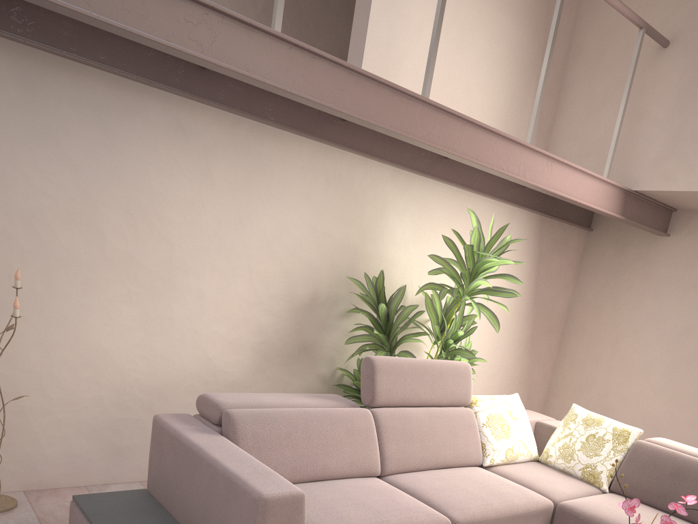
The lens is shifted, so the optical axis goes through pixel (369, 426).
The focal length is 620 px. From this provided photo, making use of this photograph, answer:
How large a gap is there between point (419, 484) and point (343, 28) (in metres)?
4.45

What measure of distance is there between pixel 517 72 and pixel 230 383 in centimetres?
311

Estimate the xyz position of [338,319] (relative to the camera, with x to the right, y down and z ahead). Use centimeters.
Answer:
(-21, -70, 404)

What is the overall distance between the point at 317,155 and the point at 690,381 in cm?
328

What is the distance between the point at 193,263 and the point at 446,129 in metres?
1.52

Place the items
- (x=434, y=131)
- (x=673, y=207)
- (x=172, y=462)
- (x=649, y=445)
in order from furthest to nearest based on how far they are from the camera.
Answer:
(x=673, y=207) > (x=649, y=445) > (x=434, y=131) > (x=172, y=462)

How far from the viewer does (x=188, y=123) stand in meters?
3.11

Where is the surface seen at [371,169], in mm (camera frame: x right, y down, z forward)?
(8, -1609, 3862)

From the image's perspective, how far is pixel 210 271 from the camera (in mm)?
3410

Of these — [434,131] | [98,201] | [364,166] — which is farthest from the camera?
[364,166]

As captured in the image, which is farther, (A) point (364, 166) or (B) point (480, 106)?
(B) point (480, 106)

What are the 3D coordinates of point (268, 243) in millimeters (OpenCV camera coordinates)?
(-588, -1063, 3574)

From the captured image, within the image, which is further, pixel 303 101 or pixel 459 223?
pixel 459 223

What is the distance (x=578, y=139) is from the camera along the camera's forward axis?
474 cm

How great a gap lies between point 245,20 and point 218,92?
77cm

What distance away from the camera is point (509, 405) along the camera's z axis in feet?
12.4

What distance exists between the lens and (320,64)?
2707 millimetres

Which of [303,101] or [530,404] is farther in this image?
[530,404]

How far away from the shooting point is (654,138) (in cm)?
429

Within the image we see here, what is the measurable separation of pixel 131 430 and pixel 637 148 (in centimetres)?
391

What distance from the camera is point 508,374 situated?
533cm

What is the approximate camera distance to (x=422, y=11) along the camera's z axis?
3.87 meters

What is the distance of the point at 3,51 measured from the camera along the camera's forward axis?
101 inches
